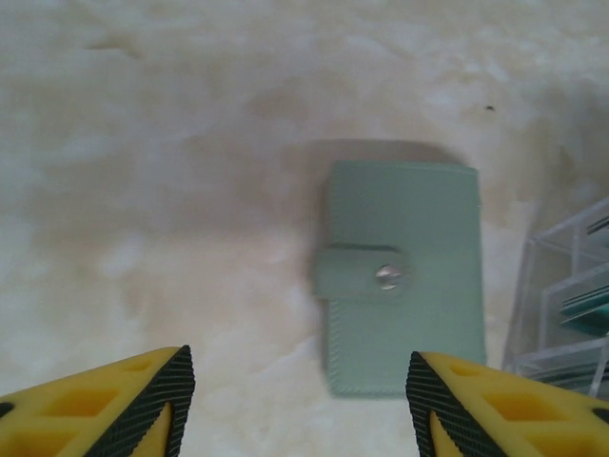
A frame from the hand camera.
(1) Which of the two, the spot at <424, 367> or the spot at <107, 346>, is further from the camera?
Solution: the spot at <107, 346>
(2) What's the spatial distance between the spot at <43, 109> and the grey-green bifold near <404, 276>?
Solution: 0.189 m
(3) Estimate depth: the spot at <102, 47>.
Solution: 0.185 m
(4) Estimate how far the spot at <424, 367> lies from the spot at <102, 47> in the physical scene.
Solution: 0.203 m
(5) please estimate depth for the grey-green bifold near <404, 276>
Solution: 0.166 m
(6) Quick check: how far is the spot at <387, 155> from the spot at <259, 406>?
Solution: 0.136 m
